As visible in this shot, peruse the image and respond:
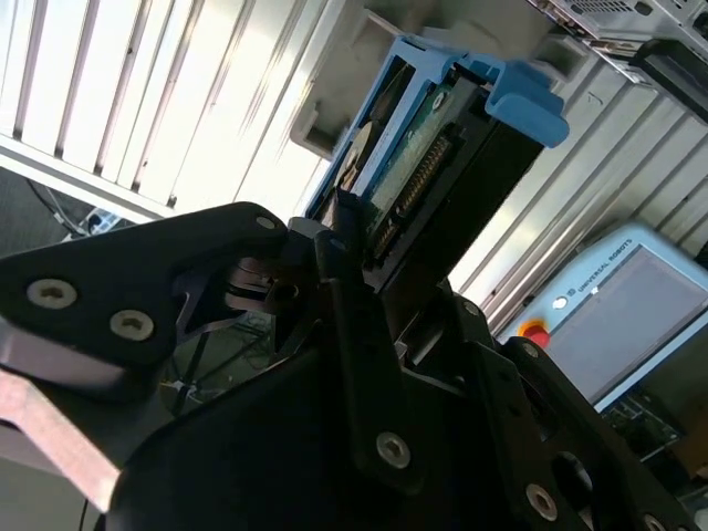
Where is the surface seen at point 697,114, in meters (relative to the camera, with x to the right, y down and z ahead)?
(0.257, -0.111, 0.322)

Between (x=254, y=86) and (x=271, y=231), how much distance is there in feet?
1.220

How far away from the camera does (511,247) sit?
1.747ft

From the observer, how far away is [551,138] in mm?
98

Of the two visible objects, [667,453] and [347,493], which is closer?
[347,493]

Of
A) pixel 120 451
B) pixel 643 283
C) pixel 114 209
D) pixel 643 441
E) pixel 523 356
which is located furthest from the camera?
pixel 643 441

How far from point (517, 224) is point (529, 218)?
1.5 cm

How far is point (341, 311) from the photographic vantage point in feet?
0.289

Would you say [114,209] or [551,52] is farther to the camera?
[114,209]

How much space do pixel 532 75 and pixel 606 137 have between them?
17.53 inches

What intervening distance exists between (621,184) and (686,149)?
7.3 cm

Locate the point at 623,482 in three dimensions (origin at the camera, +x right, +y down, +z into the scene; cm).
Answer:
(5.3, 4.3, 8.5)

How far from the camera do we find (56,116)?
0.437 m

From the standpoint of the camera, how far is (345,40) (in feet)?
1.338

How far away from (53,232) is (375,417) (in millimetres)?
1649

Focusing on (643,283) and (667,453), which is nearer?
(643,283)

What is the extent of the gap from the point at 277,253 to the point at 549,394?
2.95 inches

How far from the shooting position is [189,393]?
129.1 centimetres

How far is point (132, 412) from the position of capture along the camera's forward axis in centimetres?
6.6

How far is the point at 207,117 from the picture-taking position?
17.48 inches

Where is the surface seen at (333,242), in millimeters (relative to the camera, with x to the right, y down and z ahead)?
(-5, -5, 116)

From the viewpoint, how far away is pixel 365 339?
0.276ft

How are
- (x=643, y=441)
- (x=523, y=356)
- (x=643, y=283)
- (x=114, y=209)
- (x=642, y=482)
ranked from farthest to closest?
(x=643, y=441), (x=643, y=283), (x=114, y=209), (x=523, y=356), (x=642, y=482)
